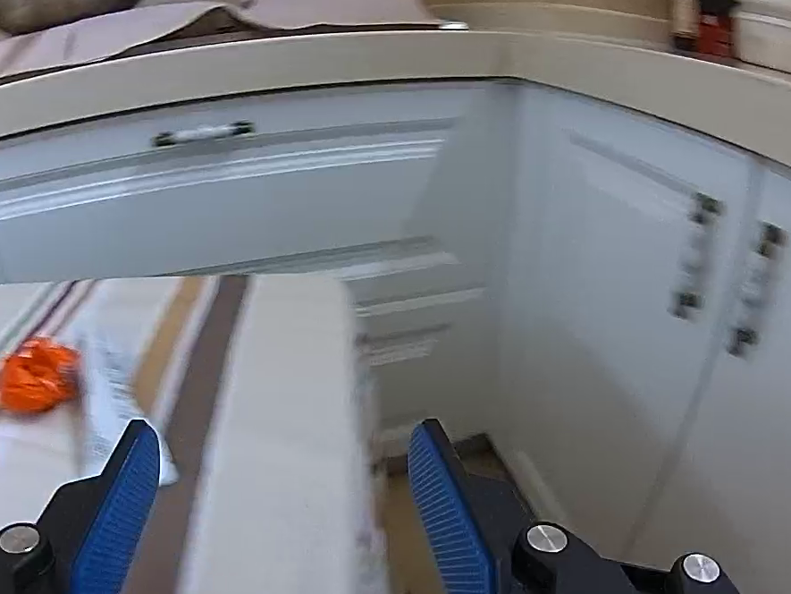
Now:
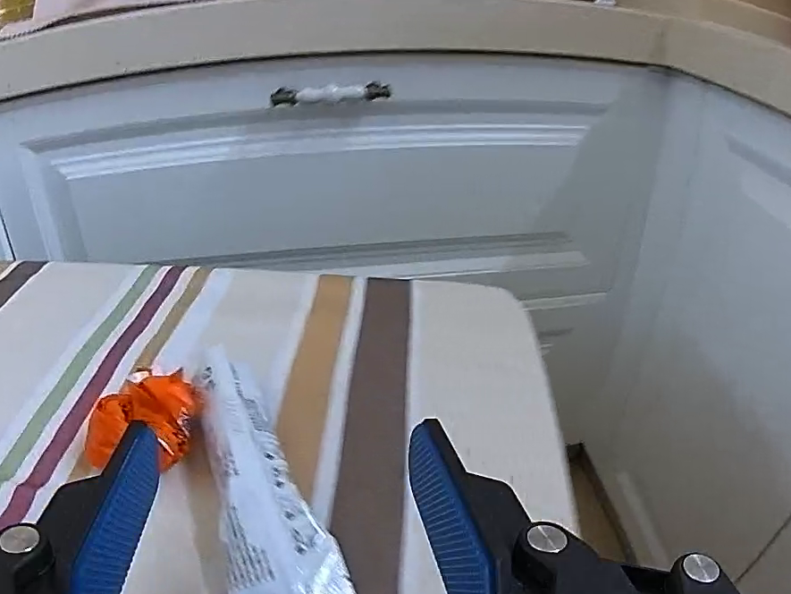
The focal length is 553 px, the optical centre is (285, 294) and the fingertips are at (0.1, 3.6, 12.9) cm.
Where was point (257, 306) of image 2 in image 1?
[130, 301]
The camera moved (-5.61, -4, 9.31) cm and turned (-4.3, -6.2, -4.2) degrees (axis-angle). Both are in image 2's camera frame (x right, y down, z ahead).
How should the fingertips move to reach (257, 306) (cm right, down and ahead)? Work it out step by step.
Same point in image 1: (130, 301)
Lens distortion: too large to triangulate
Estimated depth ≈ 34.2 cm
Right of the camera = (x − centre x) × depth ÷ focal length = (257 − 285) × 34.2 ÷ 553 = -1.7 cm
Down from the camera = (y − centre y) × depth ÷ focal length = (306 − 294) × 34.2 ÷ 553 = 0.7 cm
From the fingertips = (right, down, depth) − fingertips = (-1.7, 0.7, 34.2) − (0.1, 3.6, 12.9) = (-1.8, -2.9, 21.3) cm
Is that point where the fingertips would close? no
